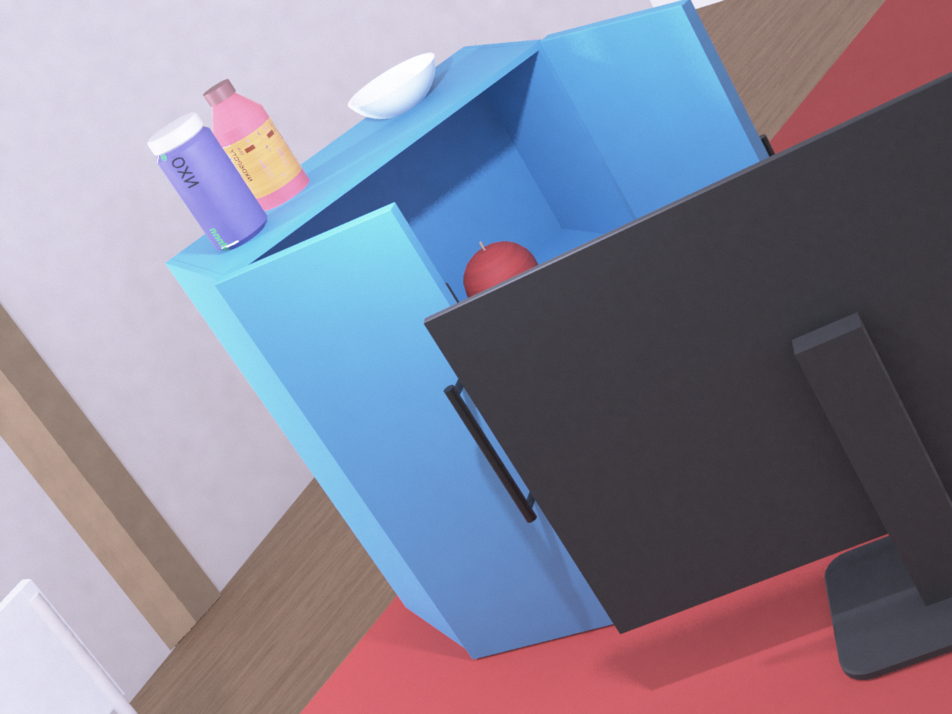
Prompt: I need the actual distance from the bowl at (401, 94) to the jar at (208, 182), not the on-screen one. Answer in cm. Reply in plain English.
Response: They're about 23 centimeters apart.

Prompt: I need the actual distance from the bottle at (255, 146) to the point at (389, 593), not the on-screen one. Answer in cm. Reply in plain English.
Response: They're about 245 centimeters apart.

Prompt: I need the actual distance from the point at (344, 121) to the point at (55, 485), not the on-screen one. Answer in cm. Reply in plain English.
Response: They're about 163 centimeters apart.

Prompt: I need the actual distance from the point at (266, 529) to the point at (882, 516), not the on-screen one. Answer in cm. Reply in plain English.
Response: They're about 339 centimeters apart.

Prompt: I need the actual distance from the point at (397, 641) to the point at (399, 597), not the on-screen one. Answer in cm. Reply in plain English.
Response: They're about 6 centimeters apart.

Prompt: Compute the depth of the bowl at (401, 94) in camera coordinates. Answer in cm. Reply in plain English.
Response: The depth is 154 centimeters.

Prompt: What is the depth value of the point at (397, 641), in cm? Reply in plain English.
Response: Maybe 170 centimeters.

